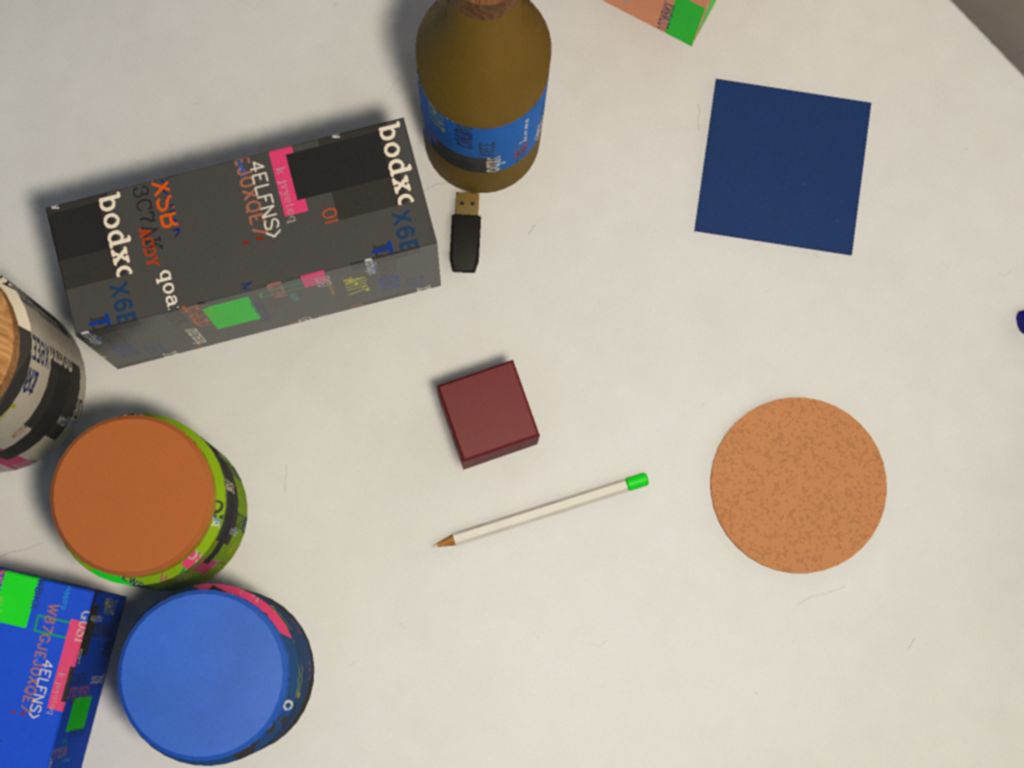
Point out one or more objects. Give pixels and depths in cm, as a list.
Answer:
- plug [465, 233]: 90.9 cm
- jar [148, 503]: 78.8 cm

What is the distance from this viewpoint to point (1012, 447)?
35.76 inches

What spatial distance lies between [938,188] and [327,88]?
320mm

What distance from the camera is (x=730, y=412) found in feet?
2.978

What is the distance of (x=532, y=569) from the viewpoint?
89.4 centimetres

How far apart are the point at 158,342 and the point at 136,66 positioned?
0.158 metres

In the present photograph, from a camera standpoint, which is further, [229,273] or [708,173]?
[708,173]

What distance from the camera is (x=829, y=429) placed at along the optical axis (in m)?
0.903

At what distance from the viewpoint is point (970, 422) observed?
0.910 meters

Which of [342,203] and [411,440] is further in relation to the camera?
[411,440]

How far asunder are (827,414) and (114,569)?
360 mm

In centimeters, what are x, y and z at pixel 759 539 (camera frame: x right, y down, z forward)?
(12.3, 7.8, 89.5)

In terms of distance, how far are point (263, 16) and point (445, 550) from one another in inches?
11.53

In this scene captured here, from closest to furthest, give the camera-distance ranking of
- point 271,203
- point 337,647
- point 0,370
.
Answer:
point 0,370, point 271,203, point 337,647

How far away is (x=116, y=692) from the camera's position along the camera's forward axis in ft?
2.889

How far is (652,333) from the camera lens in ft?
2.995

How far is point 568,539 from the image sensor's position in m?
0.897

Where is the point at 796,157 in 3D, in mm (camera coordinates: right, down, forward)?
(147, -117, 926)
